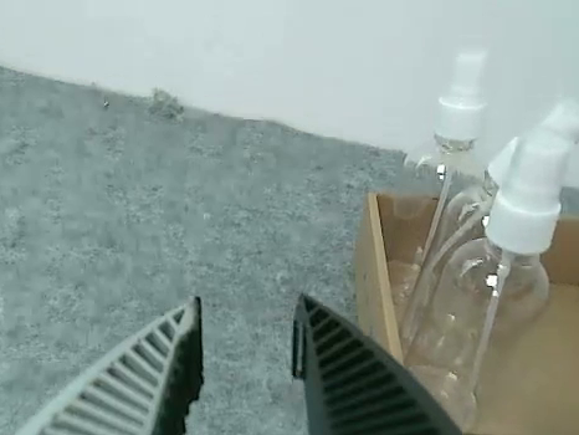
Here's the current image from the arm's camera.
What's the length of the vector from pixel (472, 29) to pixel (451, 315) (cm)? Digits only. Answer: 23.9
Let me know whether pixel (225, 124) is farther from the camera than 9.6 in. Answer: Yes
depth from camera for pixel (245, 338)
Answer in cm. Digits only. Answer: 26.5
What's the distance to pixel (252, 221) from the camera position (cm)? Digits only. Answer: 32.8
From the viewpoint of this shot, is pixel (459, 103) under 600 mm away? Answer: Yes
